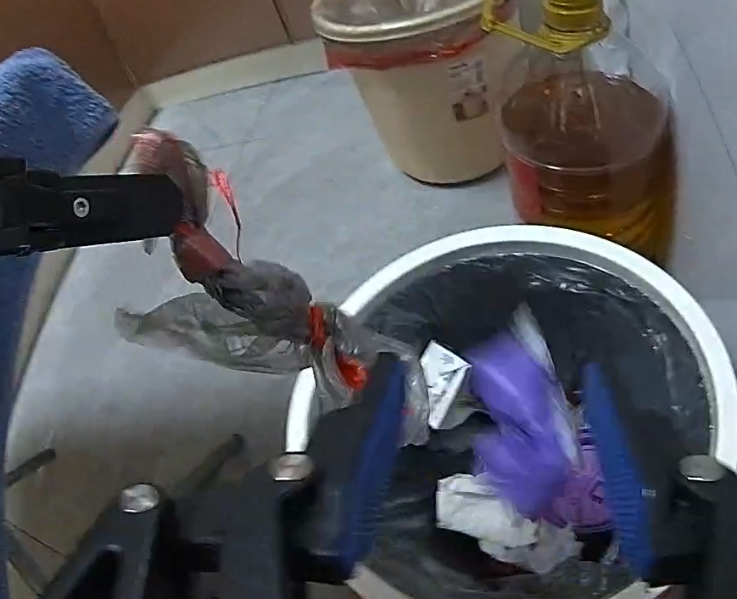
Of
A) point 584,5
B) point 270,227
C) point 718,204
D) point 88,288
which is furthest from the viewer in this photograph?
point 88,288

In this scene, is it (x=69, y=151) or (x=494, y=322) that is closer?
(x=69, y=151)

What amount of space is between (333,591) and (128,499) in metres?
0.499

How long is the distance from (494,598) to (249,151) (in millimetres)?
878

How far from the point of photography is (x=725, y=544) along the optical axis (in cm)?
5.3

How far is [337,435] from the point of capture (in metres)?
0.095

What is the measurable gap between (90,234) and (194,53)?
1085 mm

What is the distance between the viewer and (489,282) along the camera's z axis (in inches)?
13.63

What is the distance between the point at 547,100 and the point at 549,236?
6.70 inches

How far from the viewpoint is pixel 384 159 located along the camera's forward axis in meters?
0.811

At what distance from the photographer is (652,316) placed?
280 mm

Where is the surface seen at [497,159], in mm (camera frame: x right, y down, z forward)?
(177, -194, 695)

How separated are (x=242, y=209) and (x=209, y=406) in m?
0.347

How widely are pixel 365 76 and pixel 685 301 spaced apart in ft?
1.530

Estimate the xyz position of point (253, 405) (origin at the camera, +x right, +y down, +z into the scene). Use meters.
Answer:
(-0.151, 0.136, 0.655)

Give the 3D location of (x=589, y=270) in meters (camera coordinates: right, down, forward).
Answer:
(0.136, -0.017, 0.305)

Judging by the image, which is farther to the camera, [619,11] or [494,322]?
[619,11]

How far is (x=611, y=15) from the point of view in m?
0.526

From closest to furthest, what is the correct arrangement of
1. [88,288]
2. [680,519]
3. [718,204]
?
[680,519]
[718,204]
[88,288]

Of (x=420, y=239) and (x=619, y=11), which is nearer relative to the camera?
(x=619, y=11)

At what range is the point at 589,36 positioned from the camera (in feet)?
1.083

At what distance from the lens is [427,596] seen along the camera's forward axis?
237mm

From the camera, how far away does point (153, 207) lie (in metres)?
0.143
